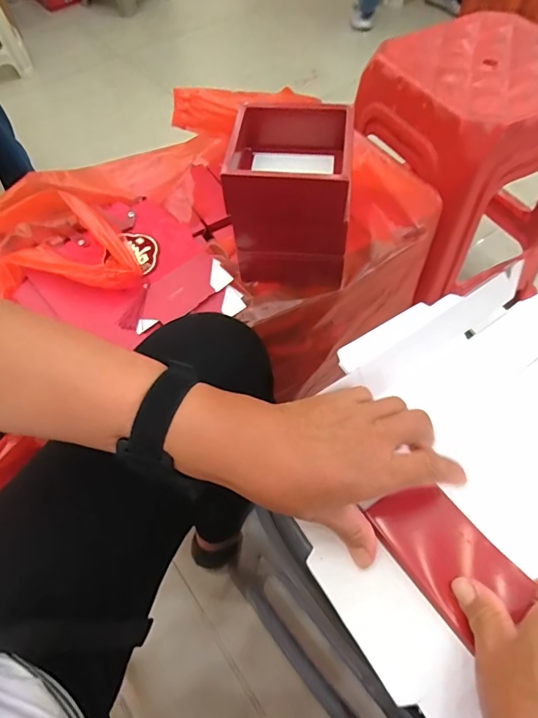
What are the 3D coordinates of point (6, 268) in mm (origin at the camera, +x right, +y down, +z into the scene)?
(-325, -112, 550)

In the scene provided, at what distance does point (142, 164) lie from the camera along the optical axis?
0.69 m

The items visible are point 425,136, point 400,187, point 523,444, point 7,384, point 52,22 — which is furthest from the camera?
point 52,22

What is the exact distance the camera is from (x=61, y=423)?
27.1 cm

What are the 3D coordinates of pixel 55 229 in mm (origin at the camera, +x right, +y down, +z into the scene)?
(-272, -164, 566)

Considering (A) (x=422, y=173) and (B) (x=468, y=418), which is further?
(A) (x=422, y=173)

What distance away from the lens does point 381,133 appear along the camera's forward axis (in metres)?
0.76

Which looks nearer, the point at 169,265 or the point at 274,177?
the point at 274,177

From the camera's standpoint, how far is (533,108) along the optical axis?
0.60m

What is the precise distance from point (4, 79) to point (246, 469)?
1974mm

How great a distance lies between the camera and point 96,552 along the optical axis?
1.216 feet

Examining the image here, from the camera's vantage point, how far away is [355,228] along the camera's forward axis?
59.9cm

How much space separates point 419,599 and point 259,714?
1.679ft

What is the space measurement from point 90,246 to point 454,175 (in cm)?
52.0

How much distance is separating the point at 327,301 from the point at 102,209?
32.6 centimetres

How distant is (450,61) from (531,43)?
0.460 feet

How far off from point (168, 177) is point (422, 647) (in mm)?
648

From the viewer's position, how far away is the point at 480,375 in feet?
1.32

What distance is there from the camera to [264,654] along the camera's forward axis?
694 millimetres

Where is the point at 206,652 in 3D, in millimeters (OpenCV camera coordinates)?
(-99, 466, 707)

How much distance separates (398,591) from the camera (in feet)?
1.04

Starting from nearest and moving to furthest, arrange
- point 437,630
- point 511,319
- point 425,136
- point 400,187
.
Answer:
point 437,630, point 511,319, point 400,187, point 425,136

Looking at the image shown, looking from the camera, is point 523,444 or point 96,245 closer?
point 523,444
